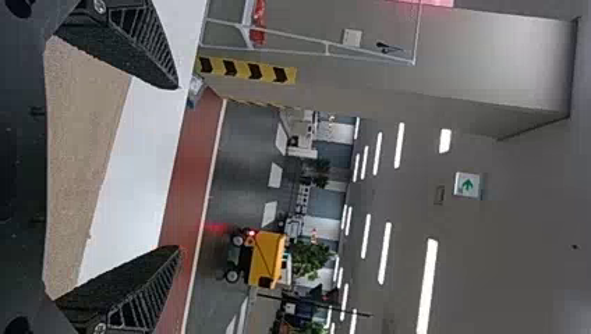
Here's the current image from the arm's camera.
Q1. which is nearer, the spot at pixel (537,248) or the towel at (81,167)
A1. The towel at (81,167)

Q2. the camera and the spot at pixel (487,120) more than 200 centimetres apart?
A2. Yes

